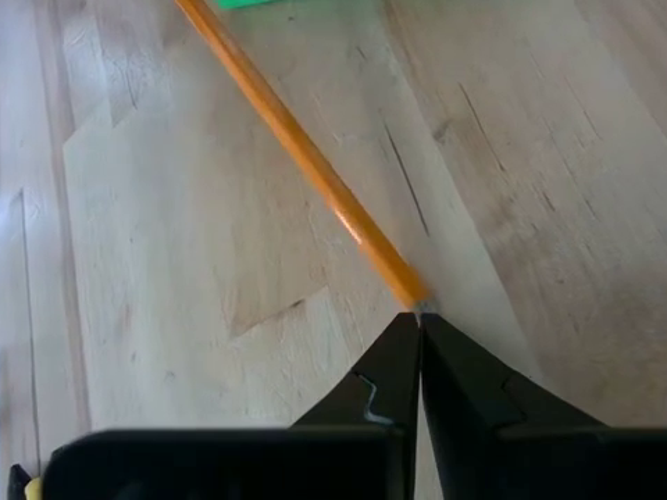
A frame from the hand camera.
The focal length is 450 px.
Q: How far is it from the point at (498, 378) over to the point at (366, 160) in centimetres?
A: Straight line: 8.4 cm.
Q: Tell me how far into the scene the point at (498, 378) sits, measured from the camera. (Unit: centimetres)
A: Approximately 6.9 cm.
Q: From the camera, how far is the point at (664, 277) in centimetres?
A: 8.7 cm or so.
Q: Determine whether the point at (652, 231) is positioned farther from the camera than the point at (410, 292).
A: no
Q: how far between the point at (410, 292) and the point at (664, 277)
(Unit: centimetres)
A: approx 5.7 cm
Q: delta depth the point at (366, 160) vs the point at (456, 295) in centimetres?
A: The gap is 2.5 cm.
